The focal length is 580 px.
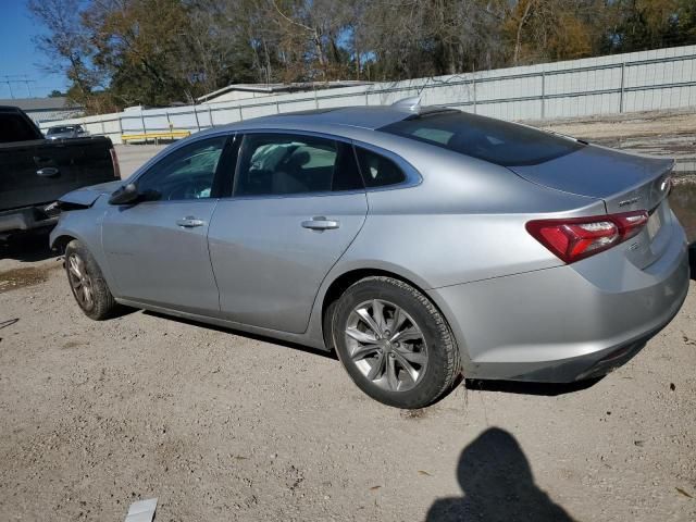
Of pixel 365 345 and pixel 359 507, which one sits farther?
pixel 365 345

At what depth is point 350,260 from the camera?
305cm

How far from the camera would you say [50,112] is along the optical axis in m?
67.7

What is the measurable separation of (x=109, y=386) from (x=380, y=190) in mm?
2286

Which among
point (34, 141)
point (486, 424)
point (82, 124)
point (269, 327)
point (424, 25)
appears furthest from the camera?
point (82, 124)

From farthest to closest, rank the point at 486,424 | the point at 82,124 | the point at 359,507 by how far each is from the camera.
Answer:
the point at 82,124 → the point at 486,424 → the point at 359,507

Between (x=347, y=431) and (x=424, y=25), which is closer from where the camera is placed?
(x=347, y=431)

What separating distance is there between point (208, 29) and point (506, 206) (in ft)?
192

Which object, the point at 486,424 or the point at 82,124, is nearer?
the point at 486,424

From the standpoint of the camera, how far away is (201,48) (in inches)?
2185

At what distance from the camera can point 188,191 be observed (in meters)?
4.09

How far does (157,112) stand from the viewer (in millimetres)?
36406

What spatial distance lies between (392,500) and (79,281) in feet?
11.9

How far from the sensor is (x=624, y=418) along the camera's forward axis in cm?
293

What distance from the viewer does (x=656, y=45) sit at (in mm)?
33188

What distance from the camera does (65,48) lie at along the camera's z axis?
5394 centimetres

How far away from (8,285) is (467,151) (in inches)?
224

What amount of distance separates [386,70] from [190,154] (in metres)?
30.2

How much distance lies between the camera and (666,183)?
316 centimetres

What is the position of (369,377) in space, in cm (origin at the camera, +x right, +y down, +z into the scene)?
(12, 66, 325)

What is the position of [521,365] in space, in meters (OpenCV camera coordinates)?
(0.82, 0.49, 2.72)

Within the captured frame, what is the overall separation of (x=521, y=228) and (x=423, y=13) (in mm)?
29978

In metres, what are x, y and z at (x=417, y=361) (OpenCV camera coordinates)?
(0.36, 0.53, 3.03)
